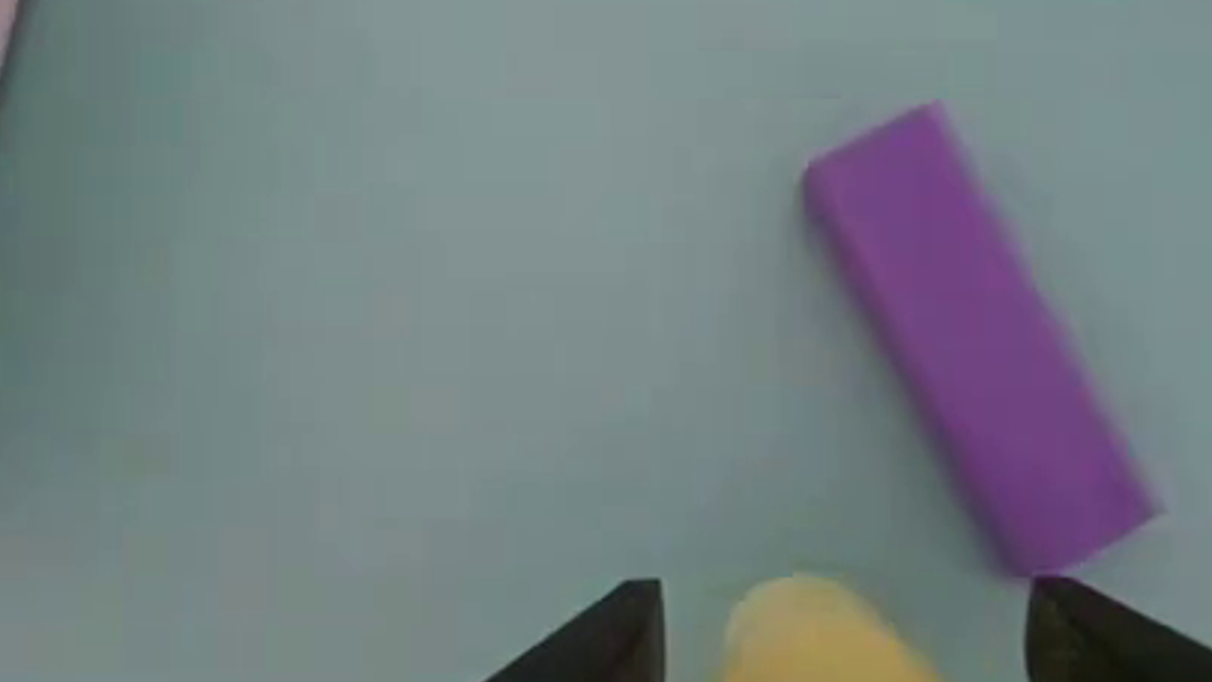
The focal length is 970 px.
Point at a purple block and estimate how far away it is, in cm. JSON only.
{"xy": [977, 336], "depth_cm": 15.0}
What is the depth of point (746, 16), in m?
0.164
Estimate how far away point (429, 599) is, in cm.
16.2
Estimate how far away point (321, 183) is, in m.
0.164
